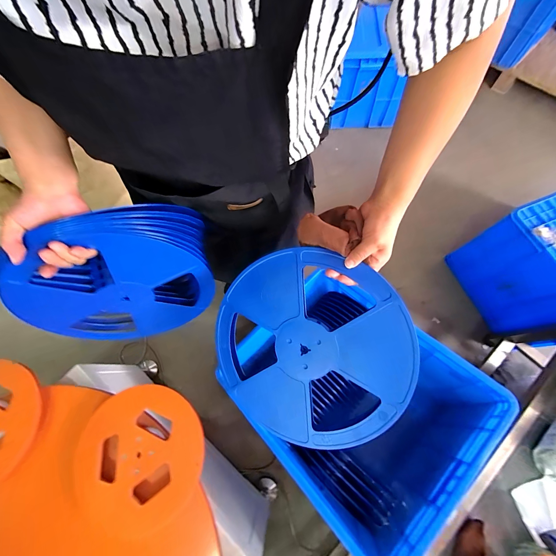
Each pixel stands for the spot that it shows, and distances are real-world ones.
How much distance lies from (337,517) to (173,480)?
37.2cm

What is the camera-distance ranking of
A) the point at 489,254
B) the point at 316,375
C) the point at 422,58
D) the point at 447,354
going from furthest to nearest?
the point at 489,254 → the point at 447,354 → the point at 316,375 → the point at 422,58

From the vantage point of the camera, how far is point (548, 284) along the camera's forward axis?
2.589 feet

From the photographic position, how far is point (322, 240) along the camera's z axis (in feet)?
1.277

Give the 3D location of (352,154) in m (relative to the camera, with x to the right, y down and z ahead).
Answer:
(0.475, -0.784, 1.631)

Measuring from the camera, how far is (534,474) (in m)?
0.573

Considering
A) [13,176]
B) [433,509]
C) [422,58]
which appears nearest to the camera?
[422,58]

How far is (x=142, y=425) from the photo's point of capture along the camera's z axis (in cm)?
57.0

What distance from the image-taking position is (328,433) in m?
0.416

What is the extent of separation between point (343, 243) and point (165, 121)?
26.4cm

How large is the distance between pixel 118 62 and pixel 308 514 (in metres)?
1.269

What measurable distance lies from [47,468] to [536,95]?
9.151ft

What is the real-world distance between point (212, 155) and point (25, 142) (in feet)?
0.816

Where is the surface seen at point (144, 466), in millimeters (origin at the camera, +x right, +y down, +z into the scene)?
(-278, 393, 535)

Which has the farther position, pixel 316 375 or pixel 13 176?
pixel 13 176

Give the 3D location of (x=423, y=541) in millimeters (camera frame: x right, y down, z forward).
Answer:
(288, 521, 507)

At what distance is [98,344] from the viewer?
1.093 m

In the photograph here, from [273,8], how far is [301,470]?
77.9 cm

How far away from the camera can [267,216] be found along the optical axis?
1.498 feet

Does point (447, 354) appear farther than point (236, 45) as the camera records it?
Yes

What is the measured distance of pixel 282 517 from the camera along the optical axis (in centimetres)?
92.9

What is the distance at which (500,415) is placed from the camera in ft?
1.883

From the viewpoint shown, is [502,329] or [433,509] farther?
[502,329]
